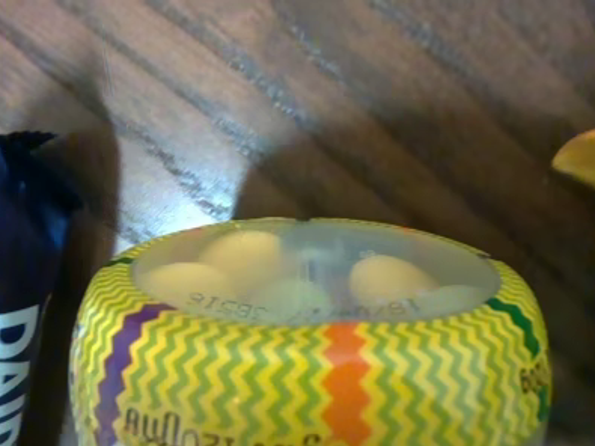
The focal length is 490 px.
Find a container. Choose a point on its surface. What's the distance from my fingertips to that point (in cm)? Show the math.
Where the fingertips would meet: pixel (294, 445), depth ~ 9.5 cm
Container: pixel (311, 356), depth ~ 5.0 cm
Ahead = object depth - fingertip depth = 5.0 - 9.5 = -4.5 cm
Right of the fingertips ~ 0.2 cm
Down from the fingertips ~ -2.5 cm
Distance = sqrt(ahead**2 + right**2 + down**2) = sqrt((-4.5)**2 + 0.2**2 + (-2.5)**2) = 5.2 cm
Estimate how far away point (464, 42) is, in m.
0.077
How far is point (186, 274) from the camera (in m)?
0.069
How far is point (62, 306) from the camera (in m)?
0.102
